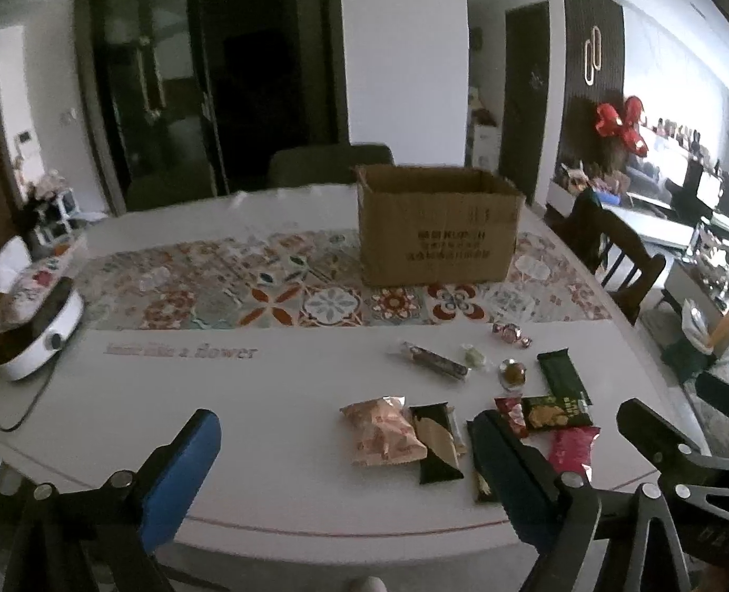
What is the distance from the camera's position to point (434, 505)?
0.236 m

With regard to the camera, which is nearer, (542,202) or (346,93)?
(346,93)

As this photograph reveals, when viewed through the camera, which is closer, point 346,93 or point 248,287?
point 248,287

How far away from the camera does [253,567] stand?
2.067 feet

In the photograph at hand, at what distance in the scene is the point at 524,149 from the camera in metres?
2.745

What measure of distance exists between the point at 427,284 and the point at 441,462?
285mm

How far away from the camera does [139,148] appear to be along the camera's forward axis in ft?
4.812

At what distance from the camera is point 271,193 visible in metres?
0.864

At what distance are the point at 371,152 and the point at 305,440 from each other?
0.818 meters

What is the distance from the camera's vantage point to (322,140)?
5.220 ft

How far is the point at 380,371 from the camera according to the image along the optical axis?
1.189ft

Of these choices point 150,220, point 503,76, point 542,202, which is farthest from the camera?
point 503,76

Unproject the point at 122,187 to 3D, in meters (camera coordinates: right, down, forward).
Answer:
(-1.520, -0.740, 1.560)

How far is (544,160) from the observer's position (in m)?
2.386

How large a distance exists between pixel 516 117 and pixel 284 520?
3682 mm

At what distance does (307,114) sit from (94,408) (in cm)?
165.5

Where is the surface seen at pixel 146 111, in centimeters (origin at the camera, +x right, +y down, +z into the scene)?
(-122.7, -111.1, 133.7)

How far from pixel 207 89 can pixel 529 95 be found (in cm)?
280.6

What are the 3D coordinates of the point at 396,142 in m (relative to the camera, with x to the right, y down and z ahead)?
(0.168, -0.768, 1.490)

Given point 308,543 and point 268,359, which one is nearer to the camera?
point 308,543

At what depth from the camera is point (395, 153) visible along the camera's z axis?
1526 millimetres

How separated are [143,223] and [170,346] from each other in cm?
63.0

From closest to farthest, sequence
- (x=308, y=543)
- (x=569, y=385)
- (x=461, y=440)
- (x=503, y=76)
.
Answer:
(x=308, y=543)
(x=461, y=440)
(x=569, y=385)
(x=503, y=76)
